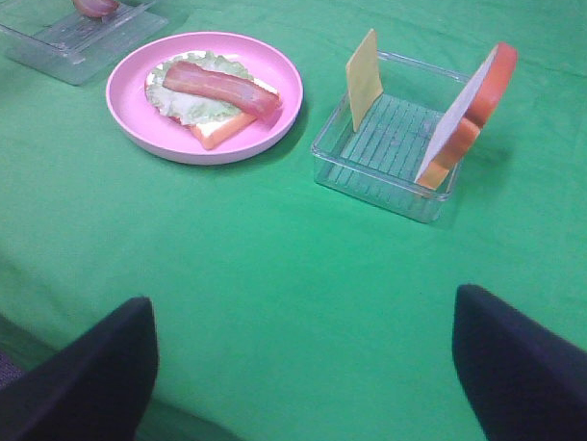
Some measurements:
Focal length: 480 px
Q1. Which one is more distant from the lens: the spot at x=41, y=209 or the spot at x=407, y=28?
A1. spot at x=407, y=28

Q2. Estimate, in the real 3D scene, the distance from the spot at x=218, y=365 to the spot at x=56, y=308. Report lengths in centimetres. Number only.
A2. 13.6

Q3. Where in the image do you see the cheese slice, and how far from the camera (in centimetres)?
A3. x=362, y=79, 50.9 cm

